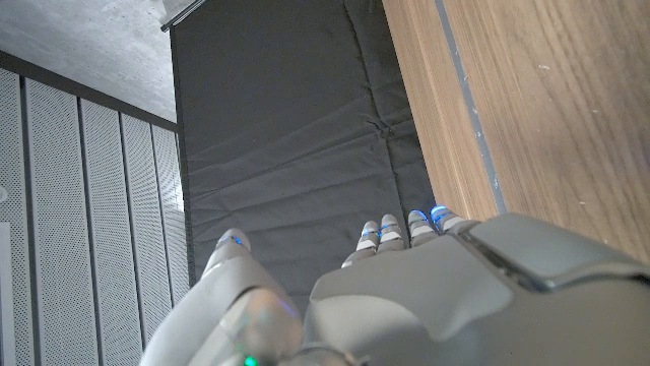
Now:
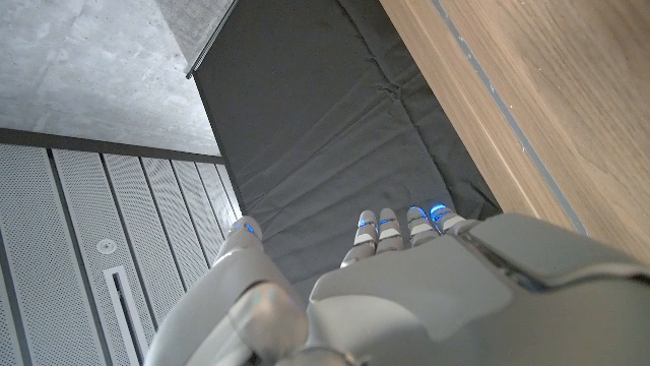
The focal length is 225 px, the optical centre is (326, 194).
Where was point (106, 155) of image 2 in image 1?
[29, 80]
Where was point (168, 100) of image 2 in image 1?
[132, 45]
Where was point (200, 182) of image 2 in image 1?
[151, 149]
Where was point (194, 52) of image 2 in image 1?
[178, 4]
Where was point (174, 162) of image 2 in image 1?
[124, 116]
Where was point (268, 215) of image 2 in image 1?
[214, 214]
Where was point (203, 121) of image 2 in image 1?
[170, 83]
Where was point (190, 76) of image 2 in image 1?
[166, 29]
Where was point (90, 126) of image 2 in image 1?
[15, 39]
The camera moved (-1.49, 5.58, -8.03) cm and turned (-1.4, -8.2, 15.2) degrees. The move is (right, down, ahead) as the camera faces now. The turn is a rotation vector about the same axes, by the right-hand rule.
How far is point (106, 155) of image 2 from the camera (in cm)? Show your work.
Match in image 1: (29, 80)
Lens distortion: small, but non-square pixels can throw off triangulation
Depth by eye ≈ 132.7 cm
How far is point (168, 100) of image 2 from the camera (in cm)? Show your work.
Match in image 1: (132, 45)
Lens distortion: small, but non-square pixels can throw off triangulation
Depth by eye ≈ 132.3 cm
